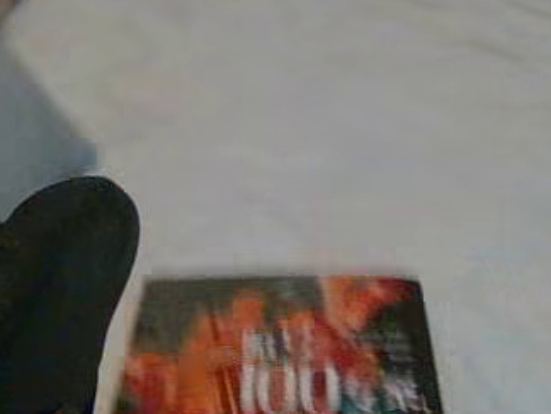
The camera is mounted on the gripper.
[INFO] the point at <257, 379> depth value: 321 mm.
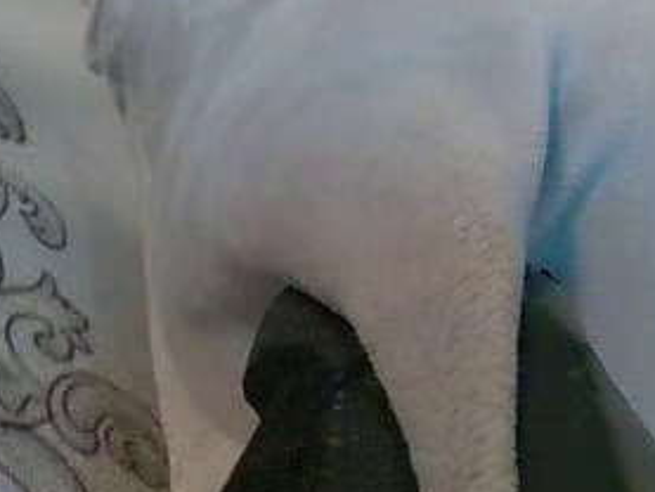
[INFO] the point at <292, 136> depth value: 102 mm.
